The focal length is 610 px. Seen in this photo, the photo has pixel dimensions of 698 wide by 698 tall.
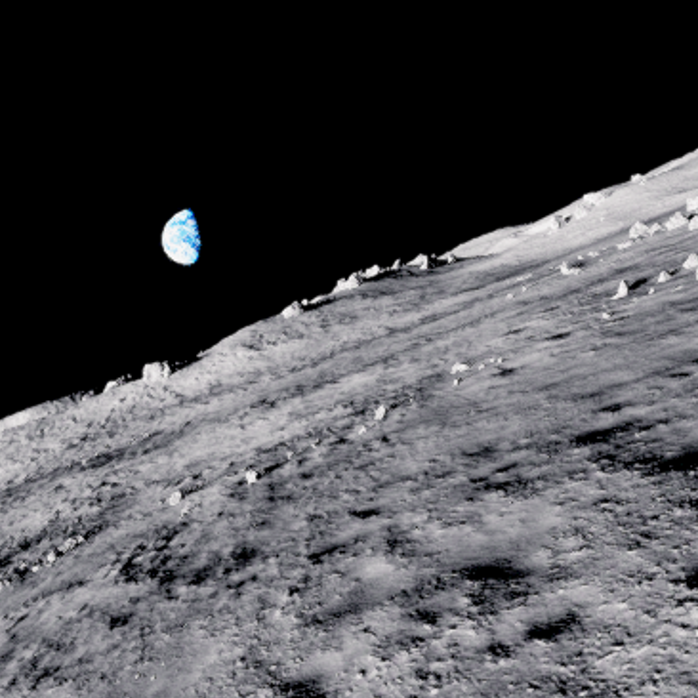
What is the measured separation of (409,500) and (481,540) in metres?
2.67

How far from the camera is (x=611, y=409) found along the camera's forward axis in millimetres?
9229

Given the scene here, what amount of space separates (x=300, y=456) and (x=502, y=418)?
25.3 feet

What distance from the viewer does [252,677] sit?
266 inches

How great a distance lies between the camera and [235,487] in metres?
18.1

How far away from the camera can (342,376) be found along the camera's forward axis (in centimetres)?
3588

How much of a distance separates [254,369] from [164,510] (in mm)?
53317

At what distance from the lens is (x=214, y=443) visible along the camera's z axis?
3203 cm

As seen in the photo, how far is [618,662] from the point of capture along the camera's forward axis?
166 inches

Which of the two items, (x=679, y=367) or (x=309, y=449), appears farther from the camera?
(x=309, y=449)

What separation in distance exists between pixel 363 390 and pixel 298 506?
14011 millimetres

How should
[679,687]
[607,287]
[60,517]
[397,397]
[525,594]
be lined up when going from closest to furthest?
[679,687], [525,594], [397,397], [607,287], [60,517]

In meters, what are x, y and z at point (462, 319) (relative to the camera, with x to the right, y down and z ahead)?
(7.41, -1.95, 38.72)

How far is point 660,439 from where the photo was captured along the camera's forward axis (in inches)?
285

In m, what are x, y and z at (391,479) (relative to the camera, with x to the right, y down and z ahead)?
(0.85, 2.23, 11.30)

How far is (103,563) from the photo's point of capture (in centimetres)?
1635

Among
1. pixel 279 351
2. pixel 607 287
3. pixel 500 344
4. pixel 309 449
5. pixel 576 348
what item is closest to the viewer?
pixel 576 348

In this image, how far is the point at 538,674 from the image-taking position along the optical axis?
179 inches

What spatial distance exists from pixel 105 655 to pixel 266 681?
4.06 m

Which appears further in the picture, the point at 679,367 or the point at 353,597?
the point at 679,367

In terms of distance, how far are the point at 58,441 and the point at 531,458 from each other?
7451 centimetres

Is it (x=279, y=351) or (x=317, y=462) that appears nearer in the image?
(x=317, y=462)

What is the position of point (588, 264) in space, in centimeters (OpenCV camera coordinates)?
(1589, -553, 3810)
